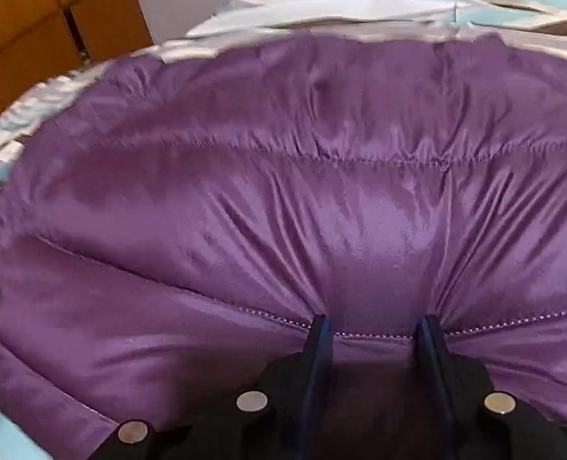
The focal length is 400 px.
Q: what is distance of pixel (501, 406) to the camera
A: Its depth is about 6.3 centimeters.
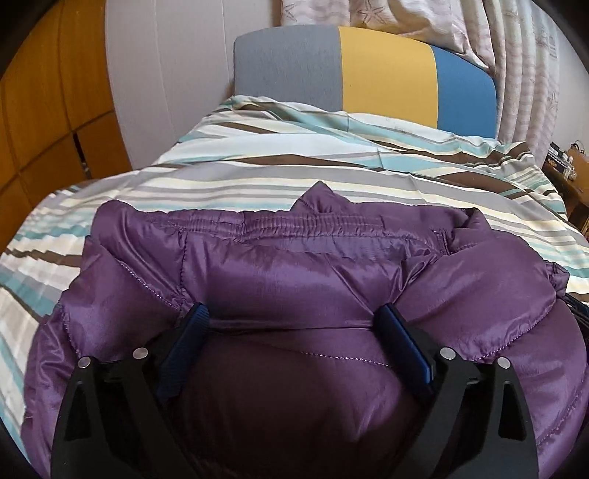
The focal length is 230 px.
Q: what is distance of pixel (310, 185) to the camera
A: Its depth is about 26.0 centimeters.
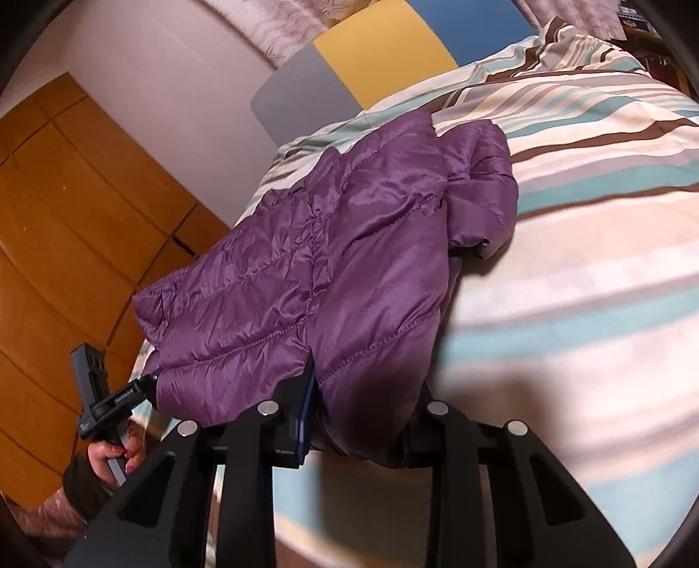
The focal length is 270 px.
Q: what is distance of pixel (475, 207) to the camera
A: Its depth is about 13.9 centimeters.
